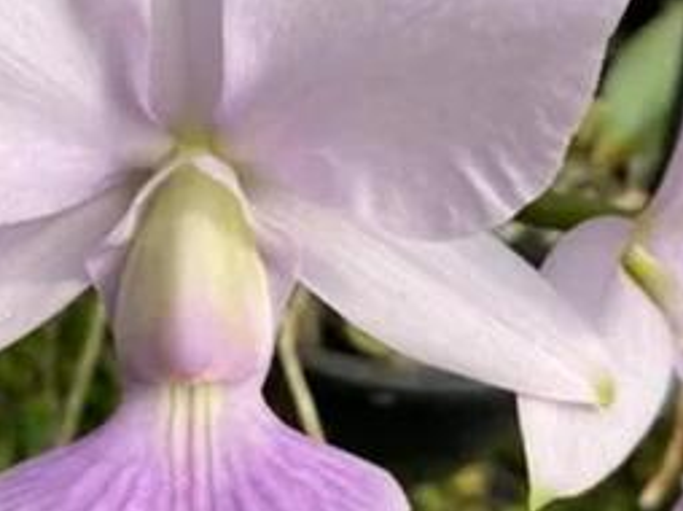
distance from camera to the flower stem at (673, 453) in m? Use a full sentence.
Seen from the camera, the flower stem at (673, 453) lies at a depth of 0.391 m.
Report the depth difference of the black plastic pot at (407, 412) with respect to the orchid flower at (189, 149). [m] Use a full sentence.
From the viewpoint, the black plastic pot at (407, 412) is farther than the orchid flower at (189, 149) by approximately 0.104 m.
How far does the camera sit from the spot at pixel (44, 9) in m? Use a full sentence.
Looking through the camera, the spot at pixel (44, 9) is about 0.302 m away.
